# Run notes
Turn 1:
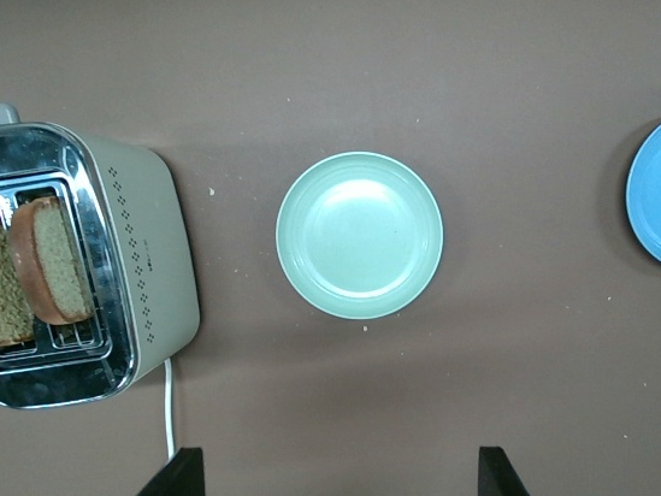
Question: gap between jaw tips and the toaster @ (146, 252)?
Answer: 37.2 cm

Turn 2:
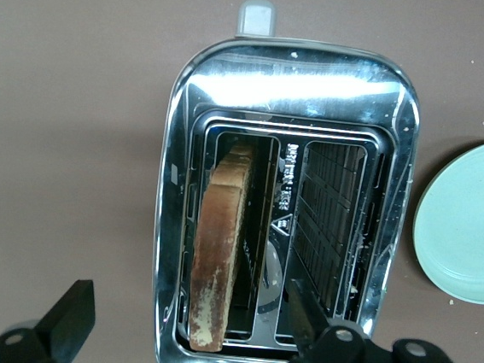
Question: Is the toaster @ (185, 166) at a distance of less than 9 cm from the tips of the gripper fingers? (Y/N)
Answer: Y

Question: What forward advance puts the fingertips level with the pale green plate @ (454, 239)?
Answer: 22.4 cm

